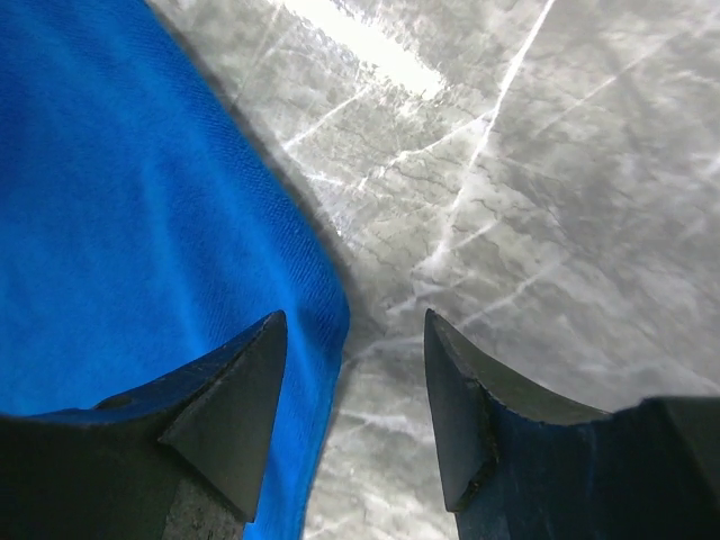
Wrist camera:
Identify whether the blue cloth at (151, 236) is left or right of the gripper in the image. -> left
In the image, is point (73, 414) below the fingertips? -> yes
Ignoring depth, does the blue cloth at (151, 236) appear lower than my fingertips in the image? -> no
